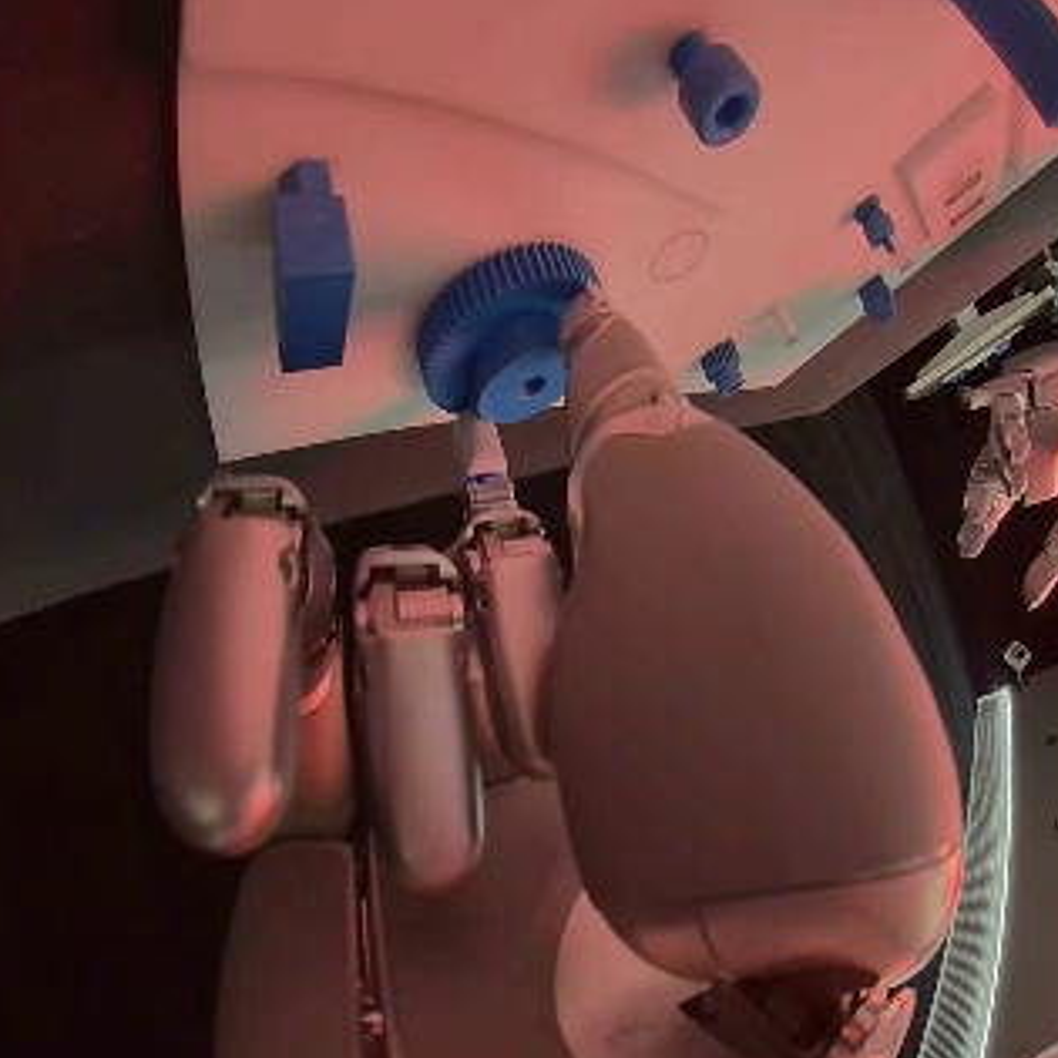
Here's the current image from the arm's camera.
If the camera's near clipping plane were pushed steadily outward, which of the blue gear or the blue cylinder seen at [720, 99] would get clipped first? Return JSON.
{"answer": "the blue cylinder"}
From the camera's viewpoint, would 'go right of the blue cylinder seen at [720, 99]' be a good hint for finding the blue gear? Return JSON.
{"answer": "no"}
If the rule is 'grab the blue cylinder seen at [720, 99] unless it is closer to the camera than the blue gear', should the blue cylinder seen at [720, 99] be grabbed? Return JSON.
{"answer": "no"}
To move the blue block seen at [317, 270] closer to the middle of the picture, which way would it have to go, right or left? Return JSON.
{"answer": "right"}
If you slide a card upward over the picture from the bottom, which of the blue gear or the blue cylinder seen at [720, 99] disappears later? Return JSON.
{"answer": "the blue cylinder"}
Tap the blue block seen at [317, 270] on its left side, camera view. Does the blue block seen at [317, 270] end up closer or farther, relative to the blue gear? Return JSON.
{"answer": "closer"}
